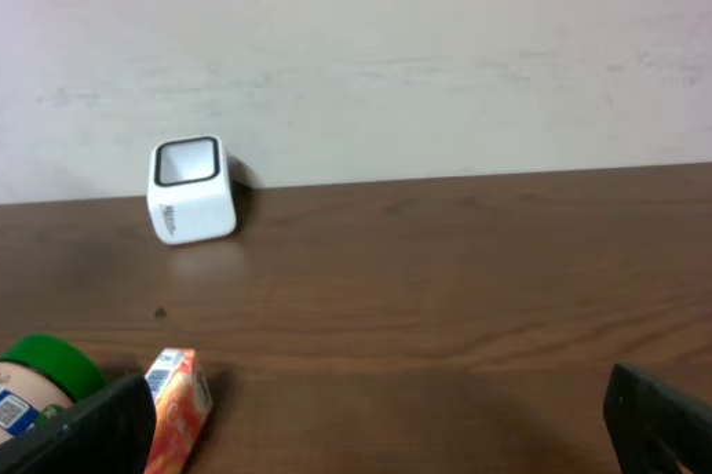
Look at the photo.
How far forward, along the gripper's axis, is the orange box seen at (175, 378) from the tips of the jaws?
12.9cm.
can u tell if the orange box is left or right of gripper
Left.
Is the green-lidded jar seen at (43, 376) less than 50cm from the gripper's fingertips? Reply YES or NO.
YES.
